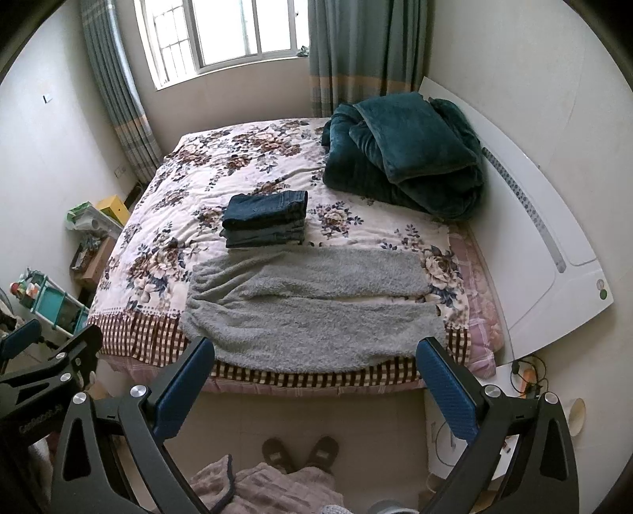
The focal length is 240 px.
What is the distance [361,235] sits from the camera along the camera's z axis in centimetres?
96.0

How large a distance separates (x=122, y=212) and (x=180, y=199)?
1034mm

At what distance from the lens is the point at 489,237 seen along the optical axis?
2.834 ft

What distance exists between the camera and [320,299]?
31.54 inches

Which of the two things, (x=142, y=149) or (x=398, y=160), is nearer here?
(x=398, y=160)

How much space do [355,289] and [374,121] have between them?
0.81 m

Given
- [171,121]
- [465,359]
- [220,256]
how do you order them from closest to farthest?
[465,359]
[220,256]
[171,121]

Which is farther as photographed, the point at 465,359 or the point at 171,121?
the point at 171,121

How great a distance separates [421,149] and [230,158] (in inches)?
42.80

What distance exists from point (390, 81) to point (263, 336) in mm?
1916

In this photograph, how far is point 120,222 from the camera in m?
1.56

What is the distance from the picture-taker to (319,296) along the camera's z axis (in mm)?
810

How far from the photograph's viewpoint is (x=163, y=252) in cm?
94.0

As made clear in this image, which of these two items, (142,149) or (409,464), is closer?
(409,464)

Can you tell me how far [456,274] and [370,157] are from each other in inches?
24.46

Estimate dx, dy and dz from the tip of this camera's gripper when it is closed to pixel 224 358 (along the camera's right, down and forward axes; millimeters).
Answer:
(-273, 239, 548)

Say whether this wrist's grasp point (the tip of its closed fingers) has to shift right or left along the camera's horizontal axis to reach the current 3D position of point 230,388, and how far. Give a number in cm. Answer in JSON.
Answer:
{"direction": "left", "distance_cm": 27.7}

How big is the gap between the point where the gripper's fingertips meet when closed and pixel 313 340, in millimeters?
618

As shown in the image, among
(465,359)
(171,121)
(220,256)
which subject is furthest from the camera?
(171,121)

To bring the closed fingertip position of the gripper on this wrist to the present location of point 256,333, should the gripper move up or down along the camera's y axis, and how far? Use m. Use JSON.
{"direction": "down", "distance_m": 0.168}

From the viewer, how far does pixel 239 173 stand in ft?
4.03

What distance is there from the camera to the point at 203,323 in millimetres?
728

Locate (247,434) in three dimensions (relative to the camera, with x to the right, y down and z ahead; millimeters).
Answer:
(-317, 801, 943)

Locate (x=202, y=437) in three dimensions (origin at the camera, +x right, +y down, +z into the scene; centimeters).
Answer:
(-56.2, 85.5, 91.8)

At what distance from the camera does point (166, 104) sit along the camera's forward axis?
1.49m

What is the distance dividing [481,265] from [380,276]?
1.711ft

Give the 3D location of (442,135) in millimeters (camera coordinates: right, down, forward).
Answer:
(542, -561, 797)
